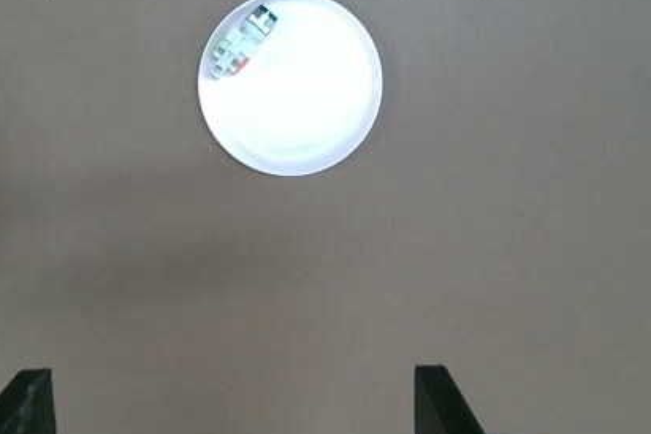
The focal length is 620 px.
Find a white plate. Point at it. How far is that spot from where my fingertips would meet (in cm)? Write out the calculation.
Where the fingertips would meet: at (234, 379), depth ≈ 16.4 cm
White plate: at (296, 110), depth ≈ 62.8 cm
Forward = object depth - fingertip depth = 62.8 - 16.4 = 46.4 cm
Right of the fingertips ≈ 3.4 cm
Down from the fingertips ≈ -10.7 cm
Straight-line distance = sqrt(forward^2 + right^2 + down^2) = sqrt(46.4^2 + 3.4^2 + (-10.7)^2) = 47.7 cm
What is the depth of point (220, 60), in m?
0.59
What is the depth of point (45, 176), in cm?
64.8
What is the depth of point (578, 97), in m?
0.63
